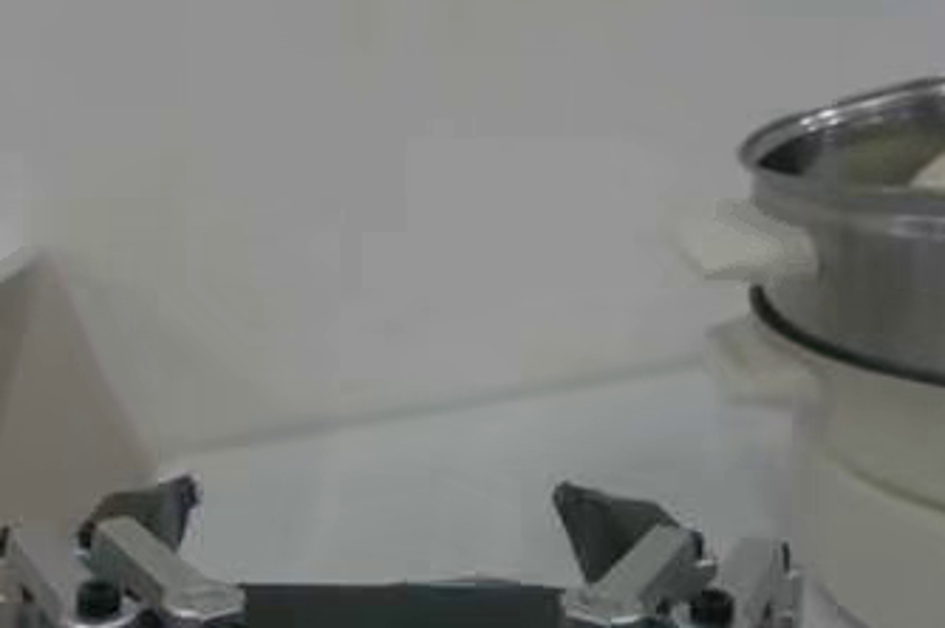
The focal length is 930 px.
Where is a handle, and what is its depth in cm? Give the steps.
Position in the image: (739, 244)
Endpoints: (677, 241), (810, 241)
Span in the image = 810 - 677 = 133 px
Actual span ~ 5.5 cm
Distance from the camera = focal length * actual span / span in the image = 930 * 5.5 / 133 = 38.5 cm
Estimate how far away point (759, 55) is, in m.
0.682
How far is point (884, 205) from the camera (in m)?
0.344
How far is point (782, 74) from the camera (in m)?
0.684
